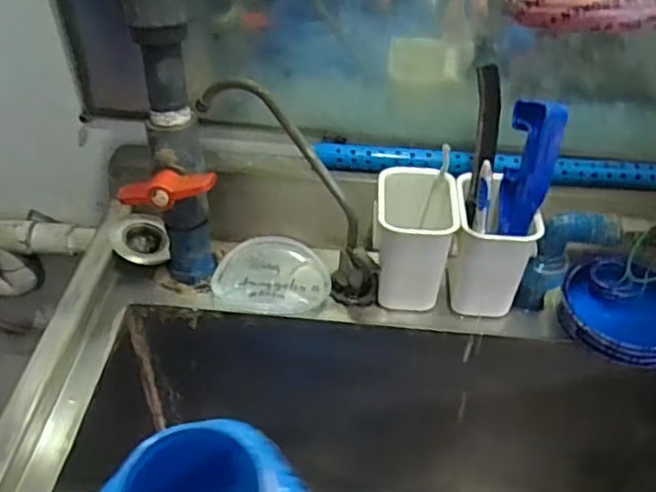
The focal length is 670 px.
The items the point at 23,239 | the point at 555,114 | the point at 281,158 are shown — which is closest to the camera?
the point at 555,114

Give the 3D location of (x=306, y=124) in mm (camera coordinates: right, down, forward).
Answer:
(-23, -129, 710)

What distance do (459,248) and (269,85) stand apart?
25.7 cm

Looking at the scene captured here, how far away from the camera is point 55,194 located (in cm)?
85.0

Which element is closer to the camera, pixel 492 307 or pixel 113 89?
pixel 492 307

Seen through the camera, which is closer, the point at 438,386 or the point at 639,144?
the point at 639,144

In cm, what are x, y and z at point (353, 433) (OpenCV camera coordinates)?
(3.5, 25.9, 92.7)

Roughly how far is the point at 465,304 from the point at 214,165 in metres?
0.298

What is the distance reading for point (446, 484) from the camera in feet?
2.935

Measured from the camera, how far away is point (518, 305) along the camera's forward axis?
2.173 ft

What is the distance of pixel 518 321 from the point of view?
67.6 cm

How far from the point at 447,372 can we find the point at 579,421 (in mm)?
180

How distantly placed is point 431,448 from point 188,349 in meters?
0.389

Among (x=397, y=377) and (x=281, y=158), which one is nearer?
(x=281, y=158)

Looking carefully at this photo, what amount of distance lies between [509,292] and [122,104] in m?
0.460

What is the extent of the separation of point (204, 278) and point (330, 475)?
1.296 feet

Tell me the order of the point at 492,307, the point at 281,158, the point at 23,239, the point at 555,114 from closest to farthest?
the point at 555,114, the point at 492,307, the point at 281,158, the point at 23,239

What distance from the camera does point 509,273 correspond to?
2.027 feet

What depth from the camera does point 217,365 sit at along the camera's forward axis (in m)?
0.730

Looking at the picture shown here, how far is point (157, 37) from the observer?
1.817ft

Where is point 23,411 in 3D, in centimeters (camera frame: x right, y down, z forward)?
(-24.1, 13.1, 53.2)

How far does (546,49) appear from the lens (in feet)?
2.107

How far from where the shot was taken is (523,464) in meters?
0.894
